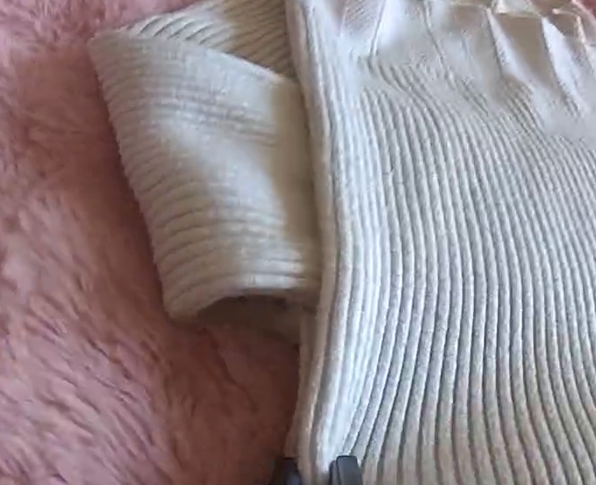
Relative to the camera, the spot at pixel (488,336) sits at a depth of 17.7 cm.
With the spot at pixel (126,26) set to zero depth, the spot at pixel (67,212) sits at -5.5 cm.
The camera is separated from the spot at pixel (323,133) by 21.0 cm.
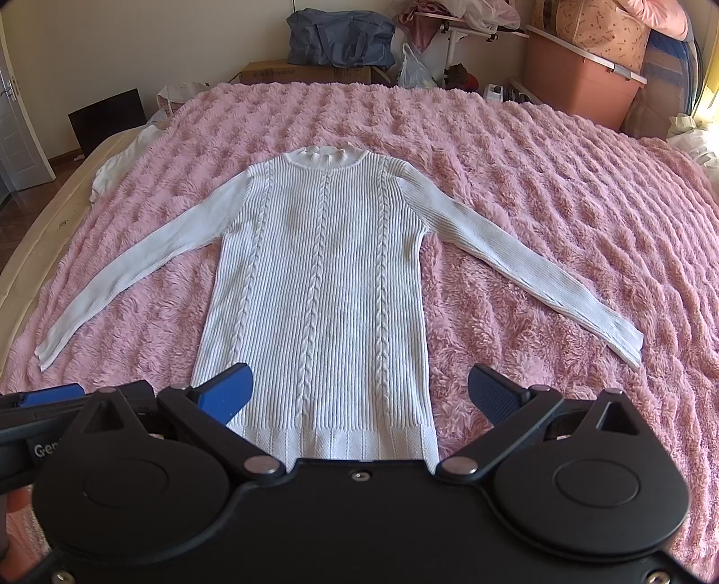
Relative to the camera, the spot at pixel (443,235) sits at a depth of 53.5 cm.
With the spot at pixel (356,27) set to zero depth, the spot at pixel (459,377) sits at -85.3 cm.
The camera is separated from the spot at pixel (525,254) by 50.0 cm.
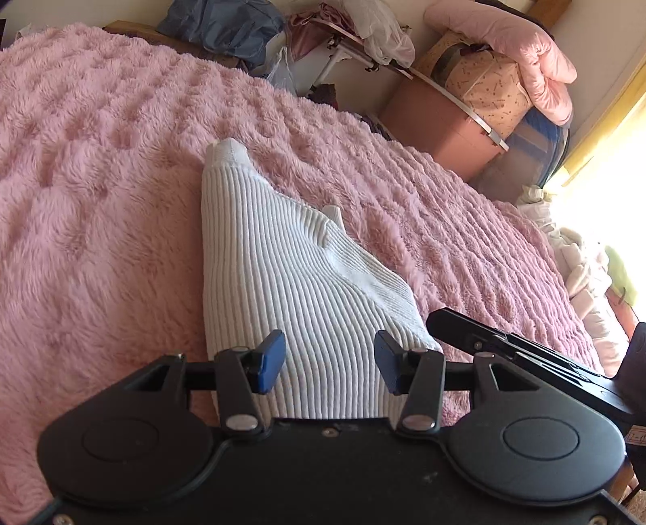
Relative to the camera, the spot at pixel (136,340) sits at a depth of 16.8 cm.
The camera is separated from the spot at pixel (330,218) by 34.4 cm.
